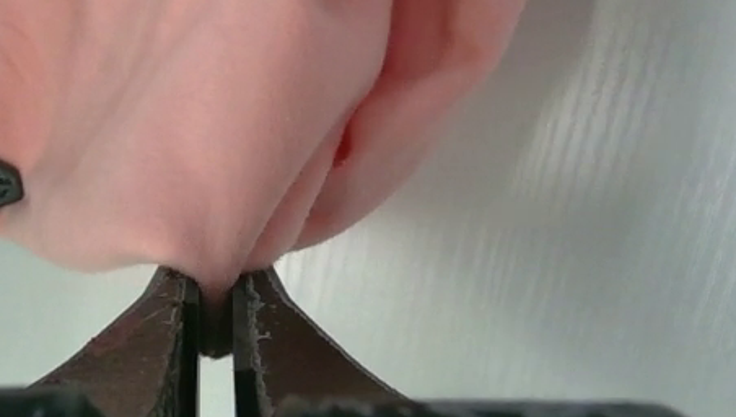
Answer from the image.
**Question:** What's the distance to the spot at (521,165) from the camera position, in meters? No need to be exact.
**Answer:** 0.18 meters.

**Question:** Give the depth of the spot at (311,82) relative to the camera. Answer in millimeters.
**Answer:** 140 millimeters.

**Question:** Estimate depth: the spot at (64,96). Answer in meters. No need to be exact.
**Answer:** 0.23 meters.

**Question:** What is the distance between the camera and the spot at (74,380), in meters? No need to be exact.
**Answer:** 0.07 meters.

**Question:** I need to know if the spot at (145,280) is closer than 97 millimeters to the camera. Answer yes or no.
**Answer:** No.

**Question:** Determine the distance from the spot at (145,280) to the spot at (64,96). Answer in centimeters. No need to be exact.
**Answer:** 7 centimeters.

